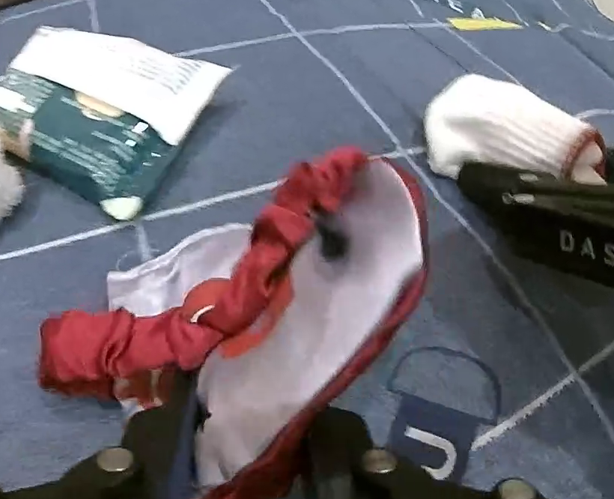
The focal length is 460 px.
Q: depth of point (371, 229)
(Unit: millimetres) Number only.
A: 87
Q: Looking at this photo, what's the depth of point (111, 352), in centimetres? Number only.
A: 10.7
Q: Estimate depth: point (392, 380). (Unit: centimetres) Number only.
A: 14.2
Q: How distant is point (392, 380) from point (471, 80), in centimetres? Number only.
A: 15.4
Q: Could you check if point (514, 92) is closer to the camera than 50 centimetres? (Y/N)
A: Y
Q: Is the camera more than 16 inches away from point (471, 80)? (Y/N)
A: N
